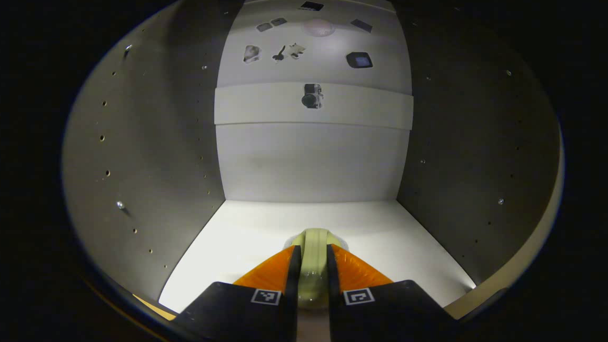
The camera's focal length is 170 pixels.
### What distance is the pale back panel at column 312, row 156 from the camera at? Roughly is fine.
About 28 cm from the camera.

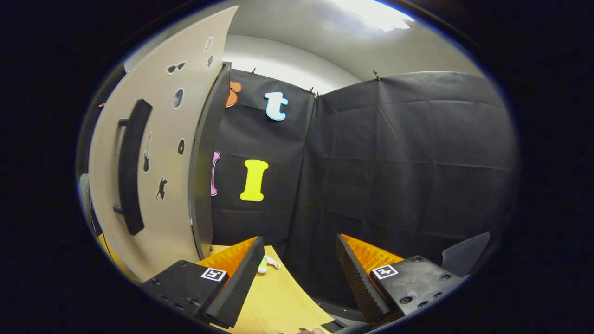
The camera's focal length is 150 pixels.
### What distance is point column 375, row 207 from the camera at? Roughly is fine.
About 67 cm from the camera.

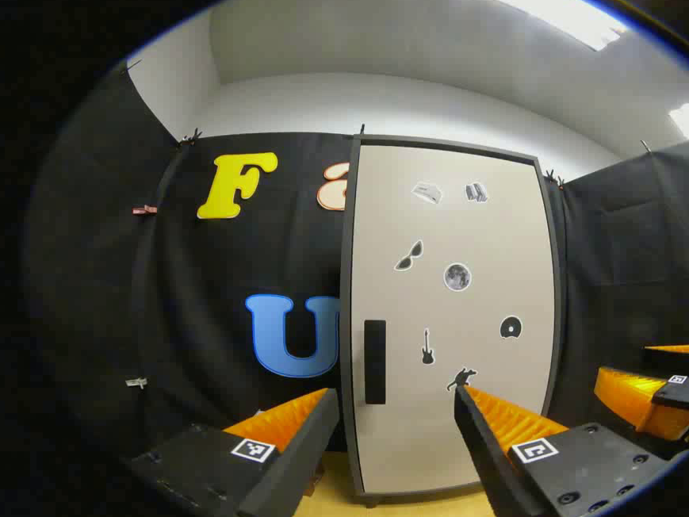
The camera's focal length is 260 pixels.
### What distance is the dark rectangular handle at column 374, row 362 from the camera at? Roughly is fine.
About 33 cm from the camera.

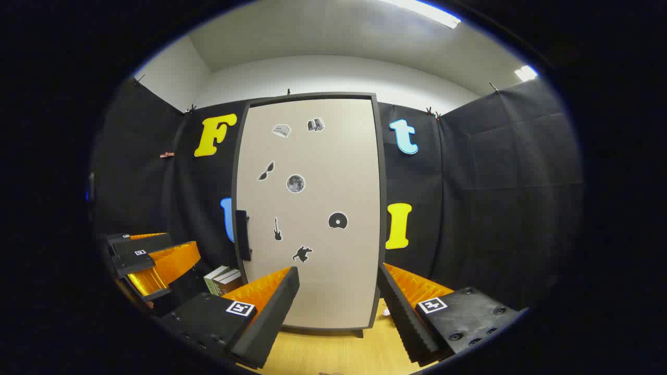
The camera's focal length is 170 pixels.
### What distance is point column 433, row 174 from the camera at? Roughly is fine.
About 95 cm from the camera.

